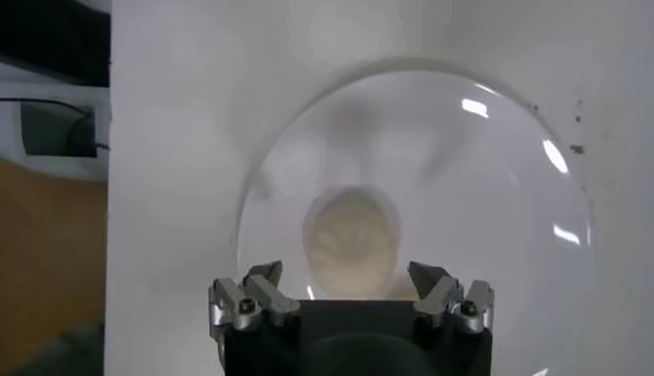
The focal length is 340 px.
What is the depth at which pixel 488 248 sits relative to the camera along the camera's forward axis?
0.313m

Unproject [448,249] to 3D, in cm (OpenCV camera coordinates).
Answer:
(10.9, 5.6, 31.1)

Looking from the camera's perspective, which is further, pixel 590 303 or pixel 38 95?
pixel 38 95

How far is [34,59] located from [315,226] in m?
0.733

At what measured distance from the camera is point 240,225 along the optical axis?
0.288 meters

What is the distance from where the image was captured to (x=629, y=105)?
12.74 inches

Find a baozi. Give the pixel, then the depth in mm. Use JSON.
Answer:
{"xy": [353, 242], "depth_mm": 306}

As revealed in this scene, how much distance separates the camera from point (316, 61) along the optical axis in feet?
1.001

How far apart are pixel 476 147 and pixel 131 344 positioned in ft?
1.173

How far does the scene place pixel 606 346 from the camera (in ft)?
1.060

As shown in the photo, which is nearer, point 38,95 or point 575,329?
point 575,329

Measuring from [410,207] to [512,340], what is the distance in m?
0.157

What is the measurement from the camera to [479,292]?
163 mm

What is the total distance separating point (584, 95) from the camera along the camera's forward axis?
32.1 cm

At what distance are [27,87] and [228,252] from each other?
81.2 cm

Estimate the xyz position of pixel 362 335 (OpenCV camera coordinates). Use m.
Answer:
(0.013, 0.060, 0.136)

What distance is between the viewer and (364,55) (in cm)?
30.8

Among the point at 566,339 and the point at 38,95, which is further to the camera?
the point at 38,95
